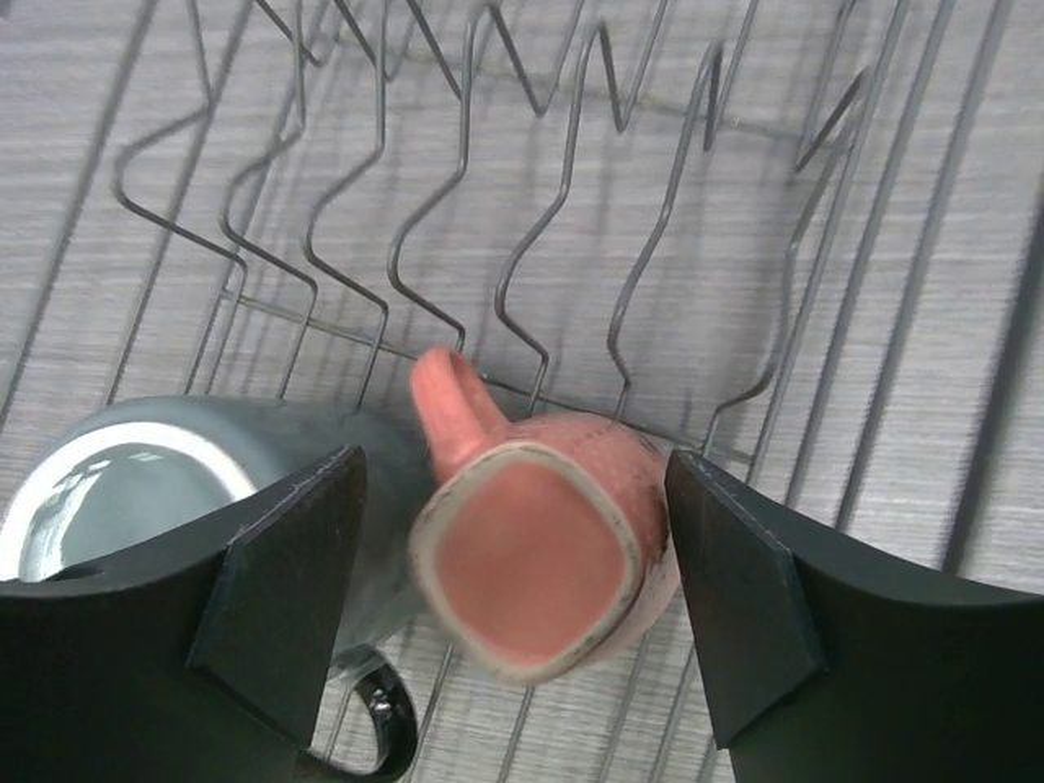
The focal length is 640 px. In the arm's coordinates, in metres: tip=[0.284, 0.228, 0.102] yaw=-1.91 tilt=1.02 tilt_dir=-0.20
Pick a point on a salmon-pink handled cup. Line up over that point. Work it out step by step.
Salmon-pink handled cup: pixel (539, 565)
Where the gripper would land: (512, 467)
Offset right in the picture ~ 0.009 m
Offset up in the picture ~ -0.020 m
Picture right, in the arm's axes = (cos(yaw), sin(yaw)) = (cos(-1.91), sin(-1.91)) = (-0.333, -0.943)
Picture up, in the arm's axes = (-sin(yaw), cos(yaw)) = (0.943, -0.333)
Move = offset right * picture right + offset up * picture up = 0.009 * (-0.333, -0.943) + (-0.020) * (0.943, -0.333) = (-0.022, -0.002) m
Target = tip + move = (0.284, 0.228) + (-0.022, -0.002) = (0.262, 0.226) m
Distance to move = sqrt((-0.022)**2 + (-0.002)**2) = 0.022 m
Lined up before moving (within 0.02 m)? 0.022 >= 0.02, so no
